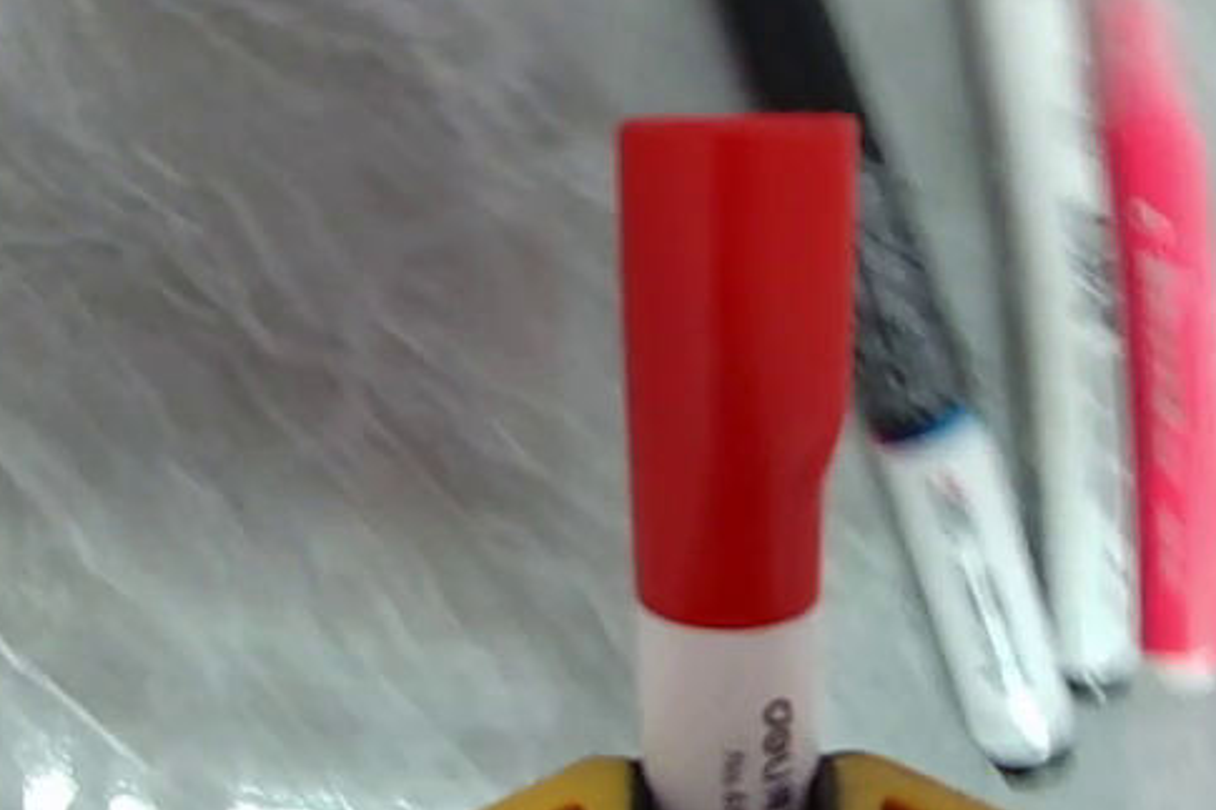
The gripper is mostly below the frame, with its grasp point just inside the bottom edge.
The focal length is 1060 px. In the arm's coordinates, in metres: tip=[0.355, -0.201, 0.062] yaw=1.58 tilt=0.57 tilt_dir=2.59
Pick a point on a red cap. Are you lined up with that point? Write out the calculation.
Red cap: at (733, 357)
Where the gripper would land: (625, 620)
Gap right in the picture ≈ -0.011 m, after correcting for the viewing angle (in raw pixels, the point is right of the landing spot)
Gap up in the picture ≈ 0.043 m
Picture right, in the arm's axes = (cos(yaw), sin(yaw)) = (cos(1.58), sin(1.58)) = (-0.009, 1.000)
Picture up, in the arm's axes = (-sin(yaw), cos(yaw)) = (-1.000, -0.009)
Move = gap right × picture right + gap up × picture up = -0.011 × (-0.009, 1.000) + 0.043 × (-1.000, -0.009) = (-0.043, -0.011) m
New position = tip + move = (0.355, -0.201) + (-0.043, -0.011) = (0.312, -0.212) m
Distance to move = √((-0.043)² + (-0.011)²) = 0.044 m
Lined up (within 0.02 m)? 0.044 ≥ 0.02, so no
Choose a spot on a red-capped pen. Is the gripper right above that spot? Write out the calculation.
Red-capped pen: at (740, 668)
Where the gripper would land: (625, 620)
Gap right in the picture ≈ -0.008 m, after correcting for the viewing angle (in raw pixels, the point is right of the landing spot)
Gap up in the picture ≈ 0.019 m, after correcting for the viewing angle (in raw pixels, the point is below the landing spot)
Picture right, in the arm's axes = (cos(yaw), sin(yaw)) = (cos(1.58), sin(1.58)) = (-0.009, 1.000)
Picture up, in the arm's axes = (-sin(yaw), cos(yaw)) = (-1.000, -0.009)
Move = gap right × picture right + gap up × picture up = -0.008 × (-0.009, 1.000) + 0.019 × (-1.000, -0.009) = (-0.019, -0.008) m
New position = tip + move = (0.355, -0.201) + (-0.019, -0.008) = (0.336, -0.209) m
Distance to move = √((-0.019)² + (-0.008)²) = 0.021 m
Lined up (within 0.02 m)? 0.021 ≥ 0.02, so no
